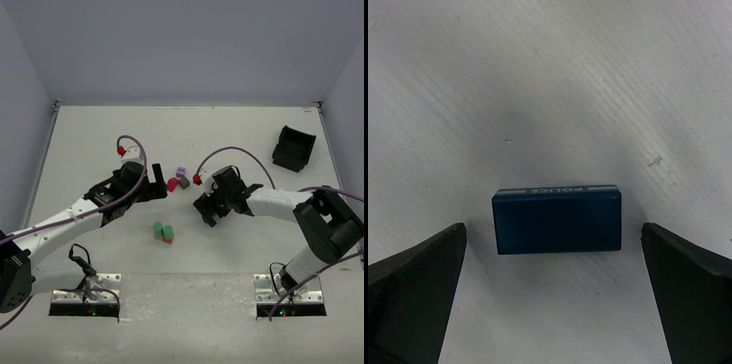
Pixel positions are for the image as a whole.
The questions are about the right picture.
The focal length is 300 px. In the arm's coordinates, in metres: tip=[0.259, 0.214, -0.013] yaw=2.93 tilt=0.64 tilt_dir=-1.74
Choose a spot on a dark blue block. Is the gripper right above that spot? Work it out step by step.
Dark blue block: at (558, 220)
Going straight down, the gripper lands at: (555, 222)
Offset right in the image ≈ 0.002 m
Offset up in the image ≈ 0.006 m
Image right, in the arm's axes = (cos(yaw), sin(yaw)) = (cos(2.93), sin(2.93)) = (-0.978, 0.210)
Image up, in the arm's axes = (-sin(yaw), cos(yaw)) = (-0.210, -0.978)
Move = offset right × image right + offset up × image up = 0.002 × (-0.978, 0.210) + 0.006 × (-0.210, -0.978) = (-0.003, -0.005) m
Target = tip + move = (0.259, 0.214) + (-0.003, -0.005) = (0.256, 0.209) m
Distance to move = √((-0.003)² + (-0.005)²) = 0.006 m
Lined up (within 0.02 m)? 0.006 < 0.02, so yes
